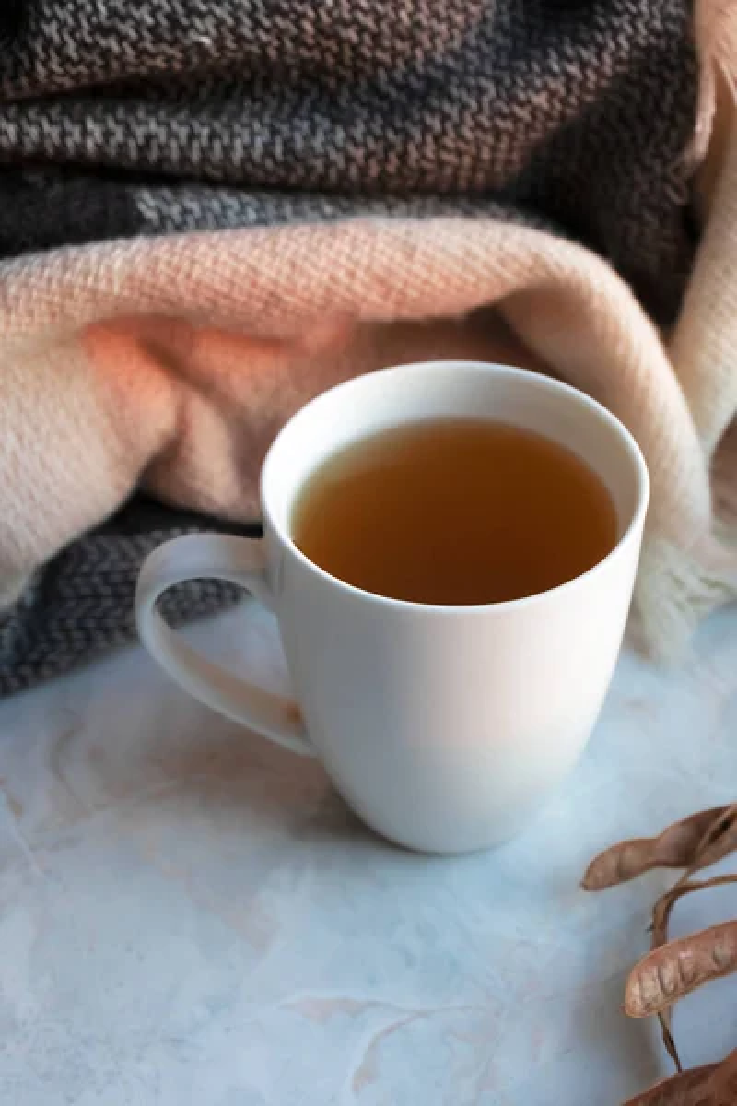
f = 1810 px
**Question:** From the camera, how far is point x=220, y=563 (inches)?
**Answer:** 15.9

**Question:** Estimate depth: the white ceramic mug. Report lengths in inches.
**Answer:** 14.9

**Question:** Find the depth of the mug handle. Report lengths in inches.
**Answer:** 17.1

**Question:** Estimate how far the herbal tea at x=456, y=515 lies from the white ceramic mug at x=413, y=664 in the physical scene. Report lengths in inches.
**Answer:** 3.1

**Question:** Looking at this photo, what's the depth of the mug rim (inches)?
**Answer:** 17.1

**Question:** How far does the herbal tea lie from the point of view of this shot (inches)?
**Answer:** 17.6

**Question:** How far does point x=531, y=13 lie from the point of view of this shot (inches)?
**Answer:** 17.9

